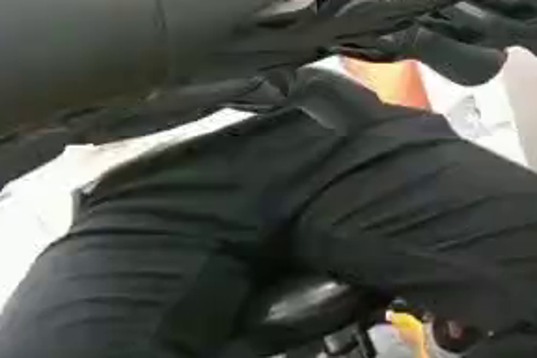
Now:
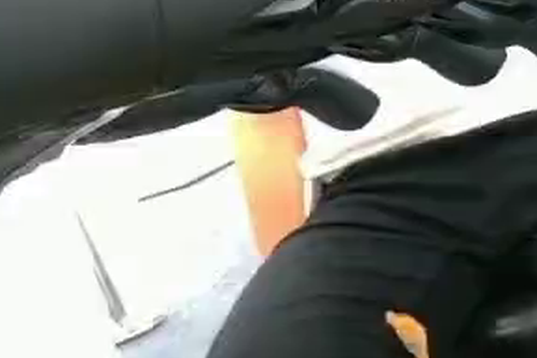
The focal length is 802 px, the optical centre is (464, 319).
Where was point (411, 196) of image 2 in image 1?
[168, 198]
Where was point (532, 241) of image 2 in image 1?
[294, 225]
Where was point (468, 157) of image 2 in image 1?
[219, 155]
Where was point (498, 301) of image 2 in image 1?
[268, 289]
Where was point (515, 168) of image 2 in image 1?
[266, 162]
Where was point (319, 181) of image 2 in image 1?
[80, 193]
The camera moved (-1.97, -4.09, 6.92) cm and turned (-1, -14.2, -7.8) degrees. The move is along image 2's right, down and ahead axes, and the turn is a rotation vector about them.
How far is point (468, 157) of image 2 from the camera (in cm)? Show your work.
In image 1: (219, 155)
Lens distortion: small
Without the rotation = (219, 155) rotated by (1, 14.2, 7.8) degrees = (448, 130)
Parallax in y = 130 − 157 = -27 px
Pixels from centre = 130 − 319 = -189 px
Depth = (focal length × move down − pixels from centre × move ahead) ÷ parallax = (802 × (-4.09) − (-189) × 6.92) ÷ (-27) = (-3280.18 − (-1307.88)) ÷ (-27) = -1972.3 ÷ (-27) = 73.0 cm
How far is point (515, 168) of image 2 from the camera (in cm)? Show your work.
In image 1: (266, 162)
Lens distortion: small
Without the rotation = (266, 162) rotated by (1, 14.2, 7.8) degrees = (491, 140)
Parallax in y = 140 − 168 = -28 px
Pixels from centre = 140 − 319 = -179 px
Depth = (focal length × move down − pixels from centre × move ahead) ÷ parallax = (802 × (-4.09) − (-179) × 6.92) ÷ (-28) = (-3280.18 − (-1238.68)) ÷ (-28) = -2041.5 ÷ (-28) = 72.9 cm
